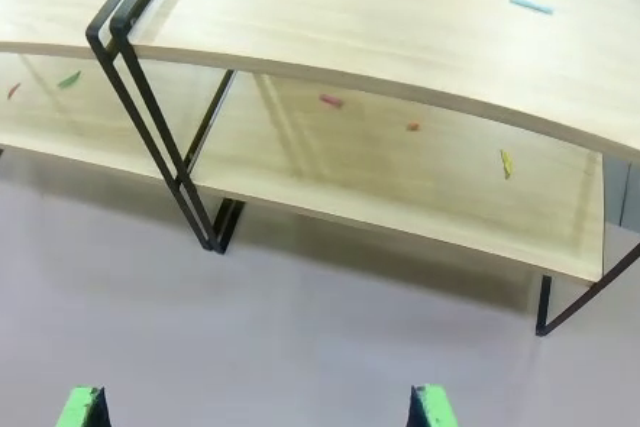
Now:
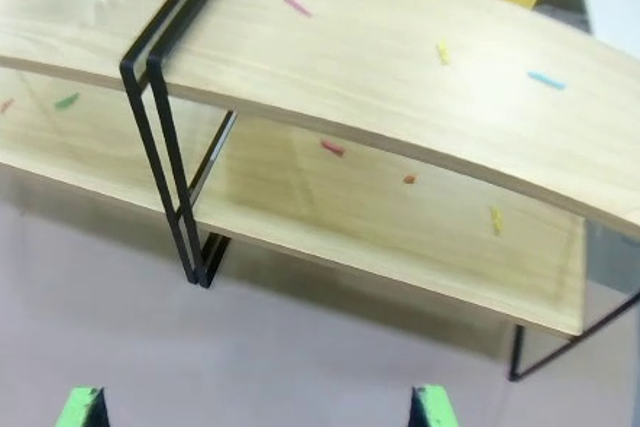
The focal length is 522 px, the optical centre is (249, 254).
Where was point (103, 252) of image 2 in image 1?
[120, 226]
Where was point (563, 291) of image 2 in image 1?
[581, 235]
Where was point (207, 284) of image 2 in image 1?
[222, 250]
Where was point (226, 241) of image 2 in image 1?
[240, 205]
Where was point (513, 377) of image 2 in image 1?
[540, 330]
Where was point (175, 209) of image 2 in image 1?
[174, 174]
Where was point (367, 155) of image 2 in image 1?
[367, 106]
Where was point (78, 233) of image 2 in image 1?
[95, 209]
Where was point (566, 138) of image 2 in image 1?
[556, 63]
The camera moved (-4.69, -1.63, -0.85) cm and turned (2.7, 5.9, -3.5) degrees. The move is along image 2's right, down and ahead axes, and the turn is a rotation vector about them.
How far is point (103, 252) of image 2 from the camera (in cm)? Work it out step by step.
In image 1: (120, 226)
Lens distortion: small
Without the rotation = (120, 226) rotated by (-2.7, -5.9, 3.5) degrees = (63, 240)
Disparity in x = 63 - 103 = -40 px
Pixels from centre = 63 - 249 = -186 px
Depth = (focal length × move right - pixels from centre × move ahead) / disparity = (522 × (-4.69) - (-186) × (-0.85)) / (-40) = (-2448.18 - 158.1) / (-40) = -2606.28 / (-40) = 65.2 cm
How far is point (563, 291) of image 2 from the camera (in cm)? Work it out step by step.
In image 1: (581, 235)
Lens distortion: too large to triangulate
Depth ≈ 44.6 cm
